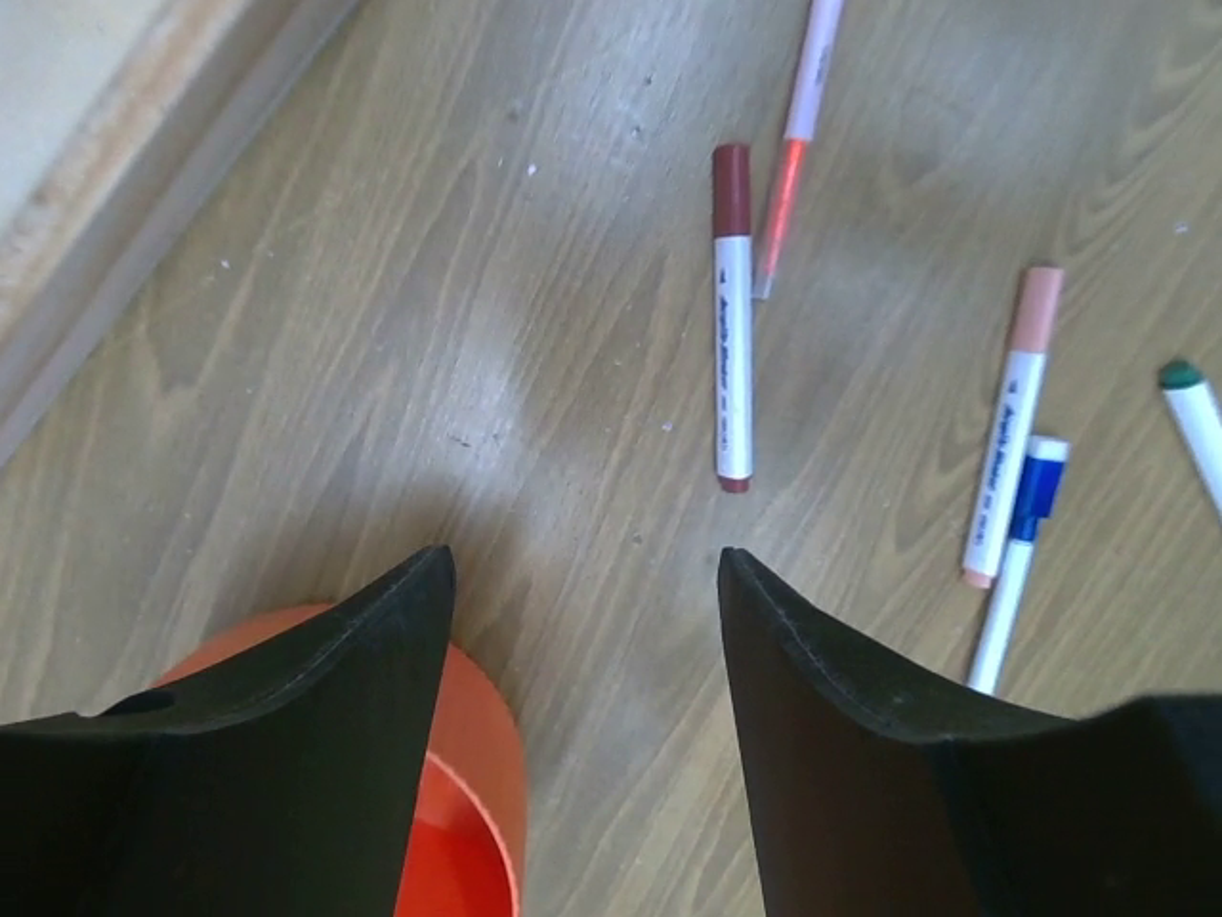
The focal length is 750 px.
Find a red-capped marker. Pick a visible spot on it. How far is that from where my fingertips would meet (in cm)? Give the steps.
Where the fingertips would meet: pixel (583, 562), depth ≈ 14.9 cm
Red-capped marker: pixel (732, 163), depth ≈ 25.5 cm
Forward = object depth − fingertip depth = 25.5 − 14.9 = 10.6 cm
Right of the fingertips ≈ 4.6 cm
Down from the fingertips ≈ -12.3 cm
Total distance = √(forward² + right² + down²) = √(10.6² + 4.6² + (-12.3)²) = 16.9 cm
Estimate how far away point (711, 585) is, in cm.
30.0
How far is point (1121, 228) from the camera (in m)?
0.271
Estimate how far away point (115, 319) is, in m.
0.266
